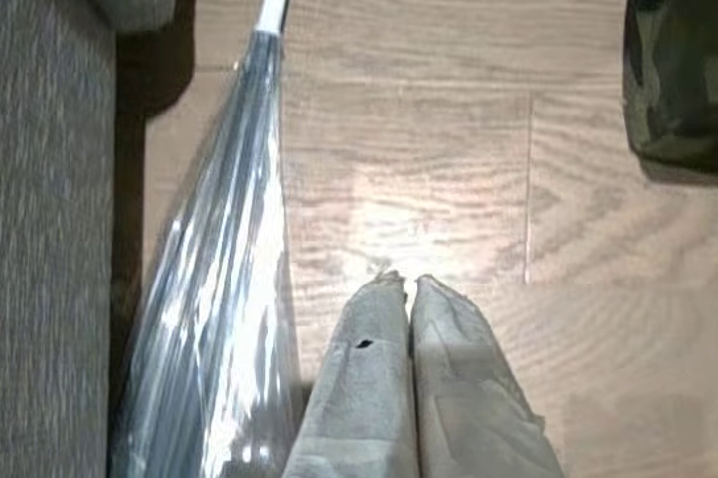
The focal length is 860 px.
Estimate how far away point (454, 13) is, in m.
0.589
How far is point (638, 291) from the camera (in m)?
0.585
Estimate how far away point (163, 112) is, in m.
0.595
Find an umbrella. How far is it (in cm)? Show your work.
Position in the image: (209, 417)
Edge pixels: (134, 337), (297, 369)
Span in the image = √((297 - 134)² + (369 - 337)²) = 166 px
Real span ≈ 10.7 cm
Depth = focal length · real span / span in the image = 860 · 10.7 / 166 = 55.4 cm
